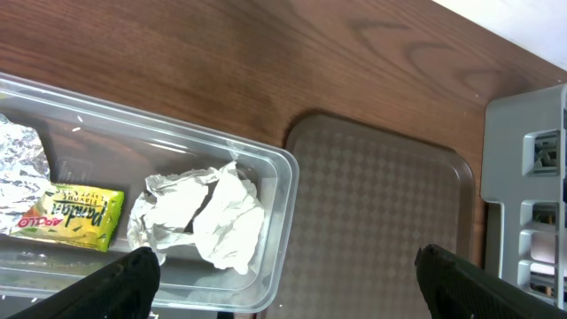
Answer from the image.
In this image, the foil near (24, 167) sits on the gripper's left.
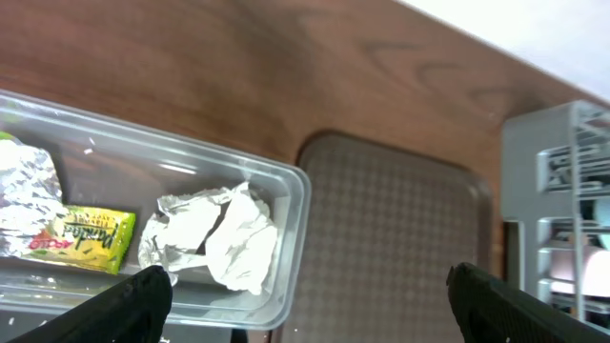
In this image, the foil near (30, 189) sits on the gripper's left.
